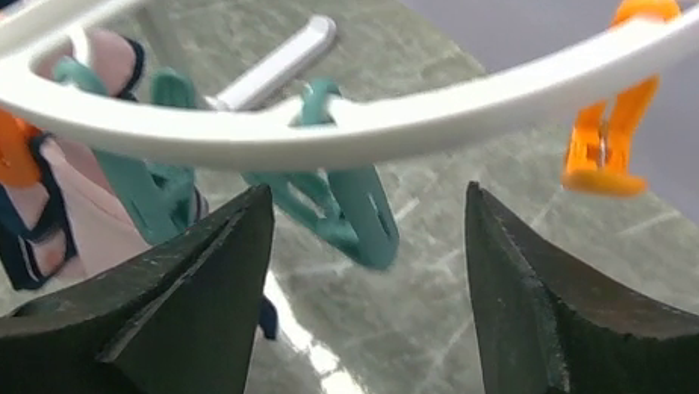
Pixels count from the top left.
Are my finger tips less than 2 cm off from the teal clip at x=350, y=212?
yep

